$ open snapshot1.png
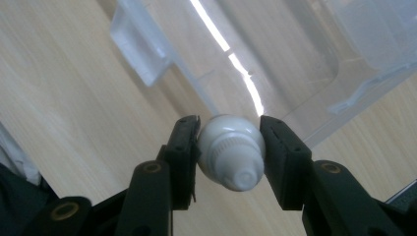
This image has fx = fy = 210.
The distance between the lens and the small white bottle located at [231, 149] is 8 centimetres.
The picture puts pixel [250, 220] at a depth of 28 centimetres.
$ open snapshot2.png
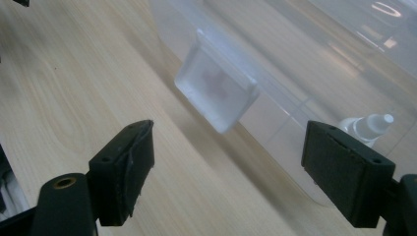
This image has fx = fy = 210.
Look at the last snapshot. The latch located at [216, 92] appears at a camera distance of 18 centimetres.
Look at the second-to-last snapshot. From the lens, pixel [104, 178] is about 27 centimetres away.
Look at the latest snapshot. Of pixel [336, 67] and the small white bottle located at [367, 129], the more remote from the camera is pixel [336, 67].
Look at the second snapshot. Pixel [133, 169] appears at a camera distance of 7 centimetres.
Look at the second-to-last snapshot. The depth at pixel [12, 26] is 25 centimetres.
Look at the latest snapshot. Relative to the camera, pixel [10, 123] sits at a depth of 23 centimetres.
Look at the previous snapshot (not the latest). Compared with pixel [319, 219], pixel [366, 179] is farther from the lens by 23 centimetres.
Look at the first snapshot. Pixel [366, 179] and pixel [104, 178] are 35 centimetres apart.
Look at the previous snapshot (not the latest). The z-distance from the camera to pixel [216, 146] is 8 centimetres.
